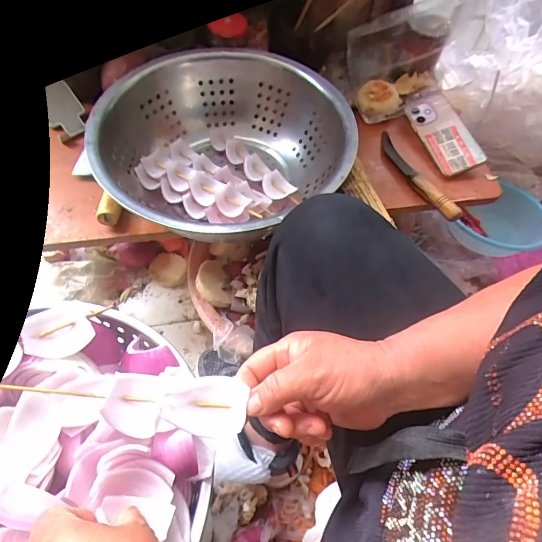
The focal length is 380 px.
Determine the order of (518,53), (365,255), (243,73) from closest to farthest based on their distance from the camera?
(365,255), (243,73), (518,53)

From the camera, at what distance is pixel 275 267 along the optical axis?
377 millimetres

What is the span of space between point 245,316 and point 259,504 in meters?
0.296

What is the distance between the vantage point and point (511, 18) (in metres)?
0.860

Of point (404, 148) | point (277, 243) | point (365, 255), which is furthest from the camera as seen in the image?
point (404, 148)

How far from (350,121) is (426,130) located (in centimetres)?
25.3

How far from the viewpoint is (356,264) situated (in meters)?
0.327

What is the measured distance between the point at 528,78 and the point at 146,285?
3.224 feet

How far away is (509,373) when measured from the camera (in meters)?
0.184

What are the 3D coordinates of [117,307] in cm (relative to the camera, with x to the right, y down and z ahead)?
(-32.6, 7.8, 81.7)

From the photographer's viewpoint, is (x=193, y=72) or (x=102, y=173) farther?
(x=193, y=72)

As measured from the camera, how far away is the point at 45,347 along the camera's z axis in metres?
0.354

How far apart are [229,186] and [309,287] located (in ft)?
0.898

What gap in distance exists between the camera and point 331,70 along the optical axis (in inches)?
32.07

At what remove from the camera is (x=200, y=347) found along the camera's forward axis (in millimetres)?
765

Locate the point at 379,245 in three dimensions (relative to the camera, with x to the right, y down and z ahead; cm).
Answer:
(9.7, -2.3, 34.1)

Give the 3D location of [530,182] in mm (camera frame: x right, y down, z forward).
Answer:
(648, -222, 957)

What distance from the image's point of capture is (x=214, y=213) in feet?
1.828

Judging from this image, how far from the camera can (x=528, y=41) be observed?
80.4 cm

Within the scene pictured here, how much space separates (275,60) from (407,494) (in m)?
0.605

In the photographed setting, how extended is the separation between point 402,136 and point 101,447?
714 millimetres

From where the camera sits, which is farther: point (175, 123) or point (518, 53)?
point (518, 53)

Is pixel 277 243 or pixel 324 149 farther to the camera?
pixel 324 149
